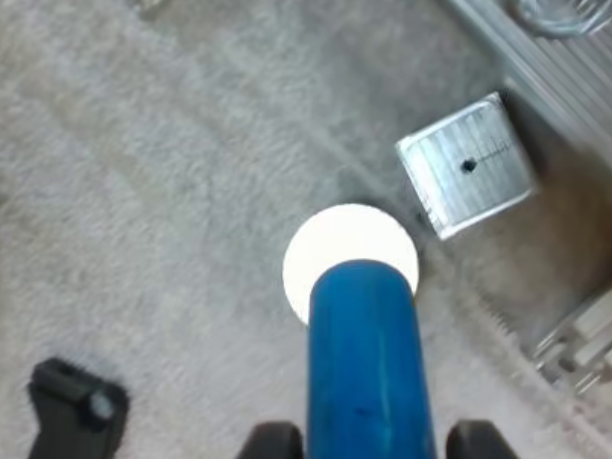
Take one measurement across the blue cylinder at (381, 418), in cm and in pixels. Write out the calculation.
True size ≈ 1.5 cm
Edge pixels: (309, 425), (429, 415)
Size in the image = √((429 − 309)² + (425 − 415)²) = 120 px
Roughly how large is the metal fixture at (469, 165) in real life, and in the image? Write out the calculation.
True size ≈ 4.0 cm
Edge pixels: (417, 192), (519, 141)
Size in the image = √((519 − 417)² + (192 − 141)²) = 114 px
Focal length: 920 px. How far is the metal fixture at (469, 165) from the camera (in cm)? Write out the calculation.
Depth = focal length × true size / size in the image = 920 × 4.0 / 114 = 32.3 cm
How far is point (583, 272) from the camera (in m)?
0.355
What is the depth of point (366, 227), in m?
0.339
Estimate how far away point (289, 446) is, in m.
0.104
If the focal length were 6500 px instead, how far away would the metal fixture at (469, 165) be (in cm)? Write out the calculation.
Depth = focal length × true size / size in the image = 6500 × 4.0 / 114 = 228.1 cm
